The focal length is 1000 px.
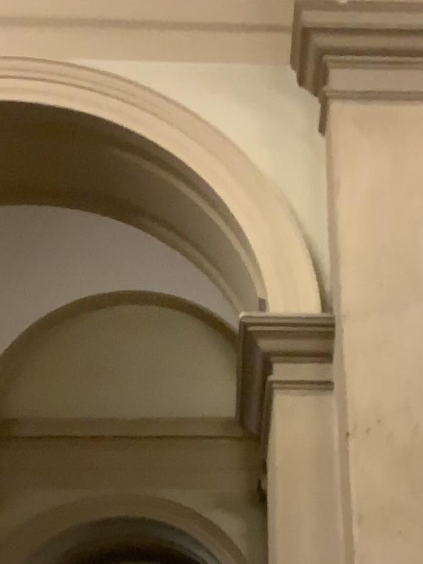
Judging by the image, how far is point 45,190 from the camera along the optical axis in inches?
150

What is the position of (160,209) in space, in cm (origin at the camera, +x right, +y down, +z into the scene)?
(-18, -25, 358)

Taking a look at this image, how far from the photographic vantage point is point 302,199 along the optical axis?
3.18m

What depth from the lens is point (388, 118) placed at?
3089 mm

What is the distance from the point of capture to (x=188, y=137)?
3329mm

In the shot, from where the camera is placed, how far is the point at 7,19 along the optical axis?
360 centimetres

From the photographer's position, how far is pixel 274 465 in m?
2.77

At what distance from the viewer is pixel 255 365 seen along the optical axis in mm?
3179

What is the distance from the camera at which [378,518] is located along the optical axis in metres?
2.42

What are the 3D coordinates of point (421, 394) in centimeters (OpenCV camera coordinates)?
(56, 30, 260)

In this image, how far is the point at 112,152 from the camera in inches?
137
